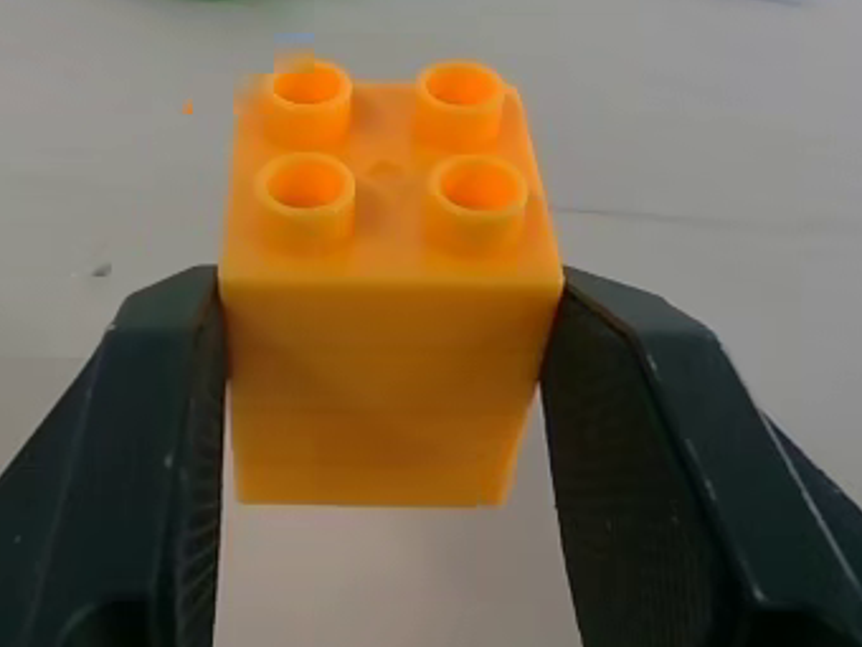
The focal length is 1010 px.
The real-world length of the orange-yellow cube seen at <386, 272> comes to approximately 4.6 centimetres.
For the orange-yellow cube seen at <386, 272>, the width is 3.0 centimetres.
